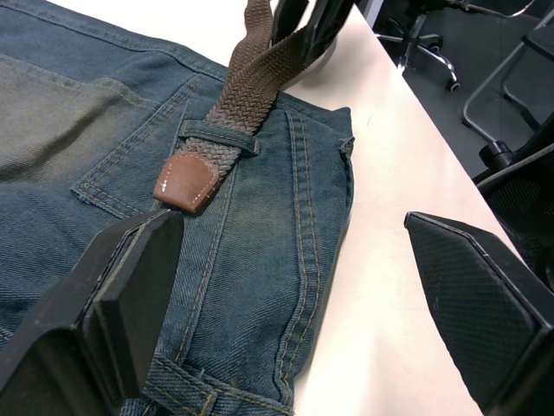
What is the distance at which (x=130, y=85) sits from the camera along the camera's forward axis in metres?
0.267

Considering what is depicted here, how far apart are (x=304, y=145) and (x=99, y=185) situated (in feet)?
0.452

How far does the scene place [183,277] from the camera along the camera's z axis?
0.171m

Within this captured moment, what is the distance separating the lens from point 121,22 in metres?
0.343

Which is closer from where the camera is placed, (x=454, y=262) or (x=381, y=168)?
(x=454, y=262)

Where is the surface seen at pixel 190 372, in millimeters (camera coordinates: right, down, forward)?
(-36, 69, 142)

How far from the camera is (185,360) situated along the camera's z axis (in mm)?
145

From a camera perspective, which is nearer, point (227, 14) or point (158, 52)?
point (158, 52)

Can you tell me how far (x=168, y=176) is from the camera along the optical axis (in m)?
0.206

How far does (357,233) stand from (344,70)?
0.701 ft

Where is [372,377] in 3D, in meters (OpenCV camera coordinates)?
(0.051, 0.090, 0.179)

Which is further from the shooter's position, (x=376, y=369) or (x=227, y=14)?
(x=227, y=14)

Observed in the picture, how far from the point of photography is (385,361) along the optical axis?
0.607 feet

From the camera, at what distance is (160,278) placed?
0.269ft

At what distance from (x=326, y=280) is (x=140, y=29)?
31.1cm

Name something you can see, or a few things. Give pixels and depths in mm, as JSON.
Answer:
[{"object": "braided belt", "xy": [251, 81], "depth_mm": 263}]

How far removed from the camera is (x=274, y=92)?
0.270 metres

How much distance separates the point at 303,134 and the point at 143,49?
17.5 centimetres
